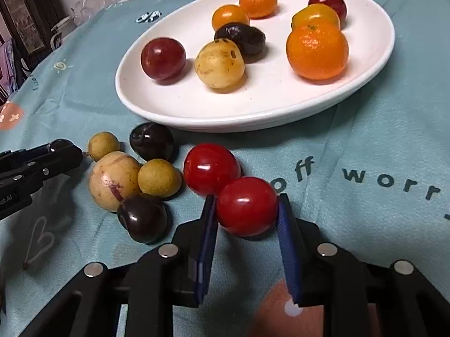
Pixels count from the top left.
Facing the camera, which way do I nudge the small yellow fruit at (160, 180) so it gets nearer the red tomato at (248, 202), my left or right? left
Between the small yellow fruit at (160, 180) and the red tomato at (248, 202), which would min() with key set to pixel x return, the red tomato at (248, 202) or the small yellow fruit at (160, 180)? the small yellow fruit
